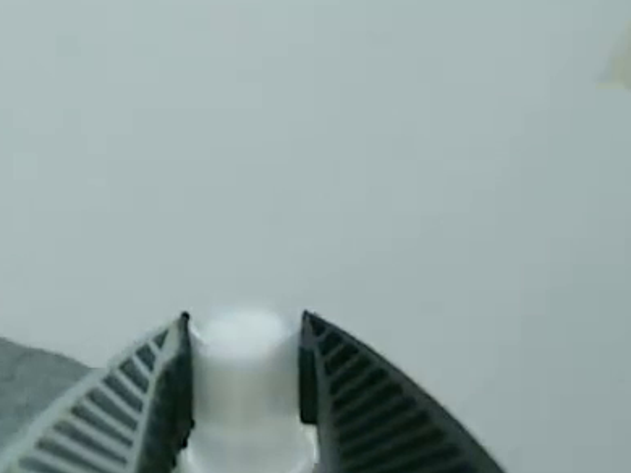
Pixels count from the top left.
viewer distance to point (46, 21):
50.3 centimetres
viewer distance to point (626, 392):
57.9 centimetres
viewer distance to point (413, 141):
51.6 centimetres
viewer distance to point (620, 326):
55.8 centimetres
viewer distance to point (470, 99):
50.1 centimetres
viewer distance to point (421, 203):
53.3 centimetres
